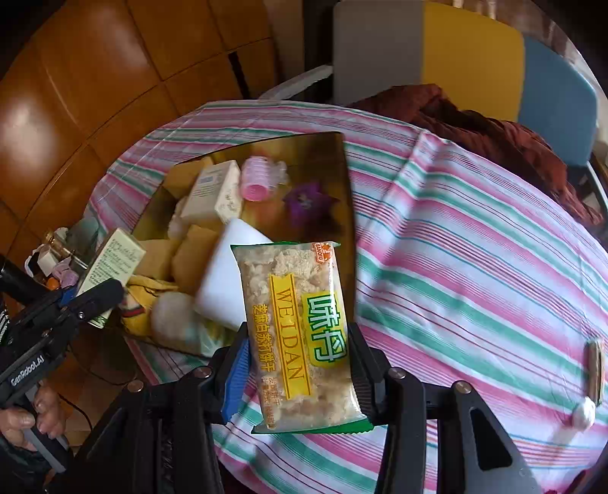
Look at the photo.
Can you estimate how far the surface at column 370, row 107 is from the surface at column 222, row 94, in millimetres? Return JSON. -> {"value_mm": 844}
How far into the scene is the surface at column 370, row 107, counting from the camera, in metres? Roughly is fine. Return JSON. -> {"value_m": 0.44}
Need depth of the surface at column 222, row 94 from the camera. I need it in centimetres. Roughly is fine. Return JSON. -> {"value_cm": 88}
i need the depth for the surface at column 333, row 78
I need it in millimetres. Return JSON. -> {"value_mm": 751}
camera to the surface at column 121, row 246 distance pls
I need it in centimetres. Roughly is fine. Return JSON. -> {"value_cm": 13}
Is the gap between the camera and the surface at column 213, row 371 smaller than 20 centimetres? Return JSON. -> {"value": true}
